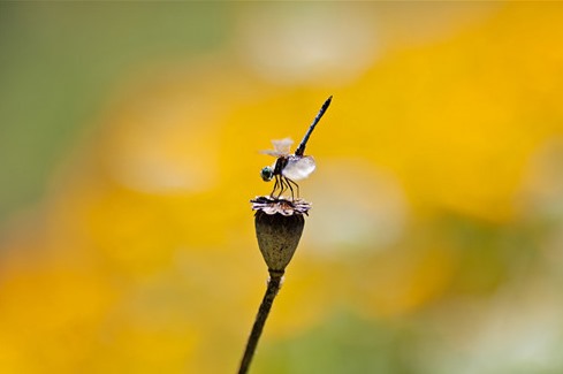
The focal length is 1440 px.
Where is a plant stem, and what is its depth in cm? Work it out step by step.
Location: (260, 319)
Endpoints: (241, 373), (278, 272)
Size in the image = sqrt((278 - 241)^2 + (373 - 272)^2) = 108 px
Physical size ≈ 3.8 cm
Distance from the camera = focal length * physical size / size in the image = 1440 * 3.8 / 108 = 50.7 cm
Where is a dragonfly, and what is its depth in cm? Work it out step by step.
Location: (291, 161)
Endpoints: (271, 196), (331, 96)
Size in the image = sqrt((331 - 271)^2 + (196 - 96)^2) = 117 px
Physical size ≈ 4.4 cm
Distance from the camera = focal length * physical size / size in the image = 1440 * 4.4 / 117 = 54.2 cm
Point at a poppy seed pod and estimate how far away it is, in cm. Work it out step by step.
Location: (279, 229)
Endpoints: (276, 273), (281, 198)
Size in the image = sqrt((281 - 276)^2 + (273 - 198)^2) = 75 px
Physical size ≈ 2.7 cm
Distance from the camera = focal length * physical size / size in the image = 1440 * 2.7 / 75 = 51.8 cm
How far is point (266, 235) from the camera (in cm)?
52.6
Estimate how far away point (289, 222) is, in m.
0.527
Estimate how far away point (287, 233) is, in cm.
52.4
